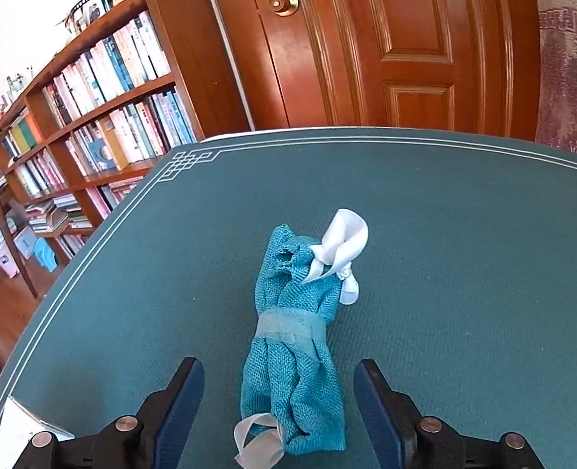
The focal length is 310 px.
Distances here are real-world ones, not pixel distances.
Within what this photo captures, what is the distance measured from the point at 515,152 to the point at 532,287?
18.4cm

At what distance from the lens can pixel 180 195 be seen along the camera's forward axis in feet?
1.056

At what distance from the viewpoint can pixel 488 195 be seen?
21.4cm

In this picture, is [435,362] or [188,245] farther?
[188,245]

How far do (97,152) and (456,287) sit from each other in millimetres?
1237

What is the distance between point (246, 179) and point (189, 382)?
0.240 m

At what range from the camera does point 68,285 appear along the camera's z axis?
259 mm

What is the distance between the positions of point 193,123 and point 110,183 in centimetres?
59.4

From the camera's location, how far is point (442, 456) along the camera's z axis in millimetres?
54

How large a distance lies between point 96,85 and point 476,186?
3.604 ft

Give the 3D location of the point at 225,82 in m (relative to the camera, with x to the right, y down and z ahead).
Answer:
(-0.177, -0.449, 0.808)

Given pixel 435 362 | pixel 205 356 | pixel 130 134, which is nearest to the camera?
pixel 435 362

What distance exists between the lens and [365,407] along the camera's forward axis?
0.294 feet

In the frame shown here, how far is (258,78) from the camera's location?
2.727 ft

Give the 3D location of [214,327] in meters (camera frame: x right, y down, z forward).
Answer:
(-0.046, 0.057, 0.180)

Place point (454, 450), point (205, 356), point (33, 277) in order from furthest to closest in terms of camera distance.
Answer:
point (33, 277), point (205, 356), point (454, 450)

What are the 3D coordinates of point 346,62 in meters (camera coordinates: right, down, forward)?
(0.153, -0.462, 0.713)

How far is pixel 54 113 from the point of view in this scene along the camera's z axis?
0.939 meters

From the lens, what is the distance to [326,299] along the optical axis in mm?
139

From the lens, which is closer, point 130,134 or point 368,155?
point 368,155

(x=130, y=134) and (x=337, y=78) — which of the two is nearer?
(x=337, y=78)

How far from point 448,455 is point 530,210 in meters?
0.223

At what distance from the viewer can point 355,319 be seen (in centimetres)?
16.4
